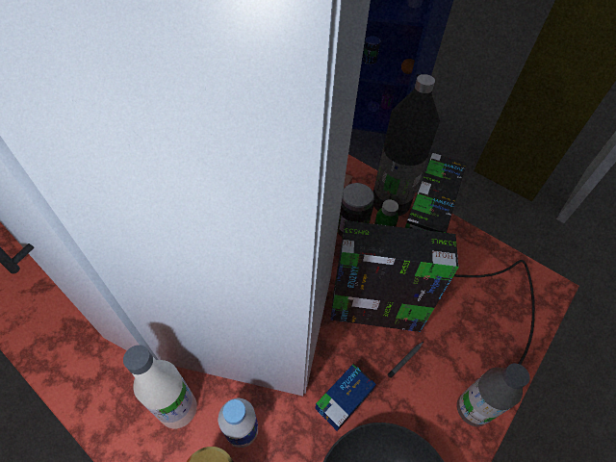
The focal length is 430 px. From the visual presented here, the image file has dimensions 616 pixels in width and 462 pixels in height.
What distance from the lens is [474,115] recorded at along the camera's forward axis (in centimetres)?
242.5

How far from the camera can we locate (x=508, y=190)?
209.2cm

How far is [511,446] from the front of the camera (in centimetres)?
141.4

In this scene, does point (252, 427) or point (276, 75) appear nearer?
point (276, 75)

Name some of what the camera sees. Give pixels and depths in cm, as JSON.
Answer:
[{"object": "jar", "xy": [355, 205], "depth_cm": 80.9}, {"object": "bottle", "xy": [493, 395], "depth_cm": 59.4}]

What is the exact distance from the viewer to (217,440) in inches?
26.23

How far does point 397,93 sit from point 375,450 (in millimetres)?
2110

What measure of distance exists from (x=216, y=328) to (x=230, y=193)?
28.0cm

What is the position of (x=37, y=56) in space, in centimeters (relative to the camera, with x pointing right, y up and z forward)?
(-16.4, 10.6, 26.1)

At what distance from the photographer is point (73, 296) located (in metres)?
0.61

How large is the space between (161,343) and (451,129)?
2099mm

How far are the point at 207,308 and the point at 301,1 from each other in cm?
38.3

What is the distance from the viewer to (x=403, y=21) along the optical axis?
1.82m

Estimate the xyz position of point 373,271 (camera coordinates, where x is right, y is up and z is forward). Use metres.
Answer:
(0.098, -0.061, 0.640)

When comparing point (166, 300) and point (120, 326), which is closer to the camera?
point (166, 300)

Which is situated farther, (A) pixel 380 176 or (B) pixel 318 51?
(A) pixel 380 176

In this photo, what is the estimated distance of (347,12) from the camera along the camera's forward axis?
24.1cm

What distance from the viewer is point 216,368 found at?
690mm
